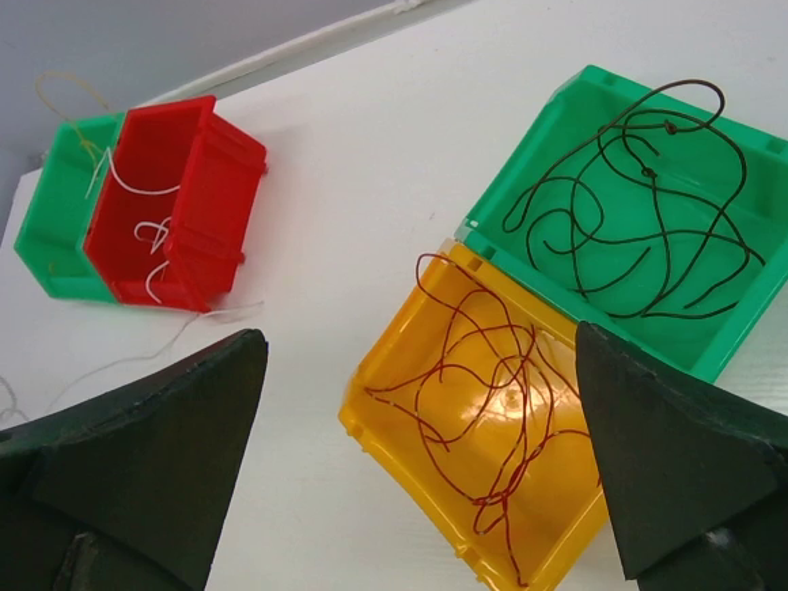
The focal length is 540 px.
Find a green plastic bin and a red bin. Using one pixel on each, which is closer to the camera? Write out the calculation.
Green plastic bin: pixel (49, 245), depth ~ 54.8 cm
Red bin: pixel (188, 169), depth ~ 43.4 cm
Compare the depths: 43.4 < 54.8
Closer to the camera: red bin
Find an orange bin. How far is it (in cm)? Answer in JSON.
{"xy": [557, 512], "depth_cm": 30.0}
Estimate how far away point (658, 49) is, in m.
0.366
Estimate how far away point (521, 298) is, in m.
0.269
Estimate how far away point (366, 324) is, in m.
0.405
